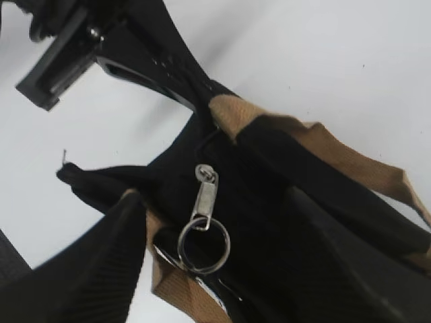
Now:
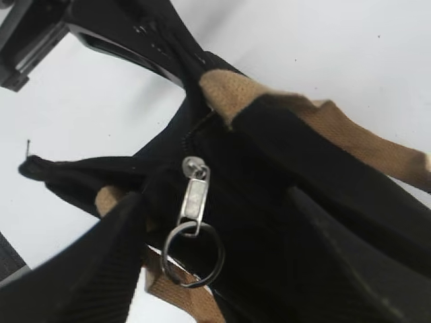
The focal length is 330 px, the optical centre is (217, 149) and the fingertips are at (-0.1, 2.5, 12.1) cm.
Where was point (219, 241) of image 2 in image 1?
[225, 233]
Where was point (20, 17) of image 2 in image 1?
[58, 50]
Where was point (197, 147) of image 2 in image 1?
[206, 157]
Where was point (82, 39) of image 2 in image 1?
[106, 68]
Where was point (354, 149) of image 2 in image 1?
[341, 166]
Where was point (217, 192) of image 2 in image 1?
[223, 195]
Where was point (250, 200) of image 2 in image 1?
[251, 200]
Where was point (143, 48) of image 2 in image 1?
[158, 76]
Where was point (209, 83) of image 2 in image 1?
[217, 105]
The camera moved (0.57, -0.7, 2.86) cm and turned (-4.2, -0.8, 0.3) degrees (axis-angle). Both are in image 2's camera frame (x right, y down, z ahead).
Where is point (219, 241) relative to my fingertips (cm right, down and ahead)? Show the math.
In image 1: (225, 233)
Lens distortion: small
Corrected for the turn = (225, 233) rotated by (4.2, 0.8, -0.3) degrees = (230, 208)
Disparity in y = 208 - 241 = -33 px
Pixels from centre = 208 - 149 = 59 px
Depth = (focal length * move down - pixels from centre * move ahead) / disparity = (330 * (-0.7) - 59 * 2.86) / (-33) = (-231 - 168.74) / (-33) = -399.74 / (-33) = 12.1 cm
Right of the camera = (x - centre x) * depth / focal length = (219 - 217) * 12.1 / 330 = 0.1 cm
Down from the camera = (y - centre y) * depth / focal length = (241 - 149) * 12.1 / 330 = 3.4 cm
Offset = (right, down, depth) - fingertips = (0.1, 3.4, 12.1) - (-0.1, 2.5, 12.1) = (0.2, 0.9, 0.0) cm
If I closed now, would that point be between the fingertips? yes
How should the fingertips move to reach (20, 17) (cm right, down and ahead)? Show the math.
In image 1: (58, 50)
Lens distortion: small
Corrected for the turn = (58, 50) rotated by (4.2, 0.8, -0.3) degrees = (59, 25)
Disparity in x = 59 - 20 = 39 px
Pixels from centre = 59 - 217 = -158 px
Depth = (focal length * move right - pixels from centre * move ahead) / disparity = (330 * 0.57 - (-158) * 2.86) / 39 = (188.1 - (-451.88)) / 39 = 639.98 / 39 = 16.4 cm
Right of the camera = (x - centre x) * depth / focal length = (20 - 217) * 16.4 / 330 = -9.8 cm
Down from the camera = (y - centre y) * depth / focal length = (17 - 149) * 16.4 / 330 = -6.6 cm
Offset = (right, down, depth) - fingertips = (-9.8, -6.6, 16.4) - (-0.1, 2.5, 12.1) = (-9.7, -9.1, 4.3) cm
If I closed now, would that point be between the fingertips? no
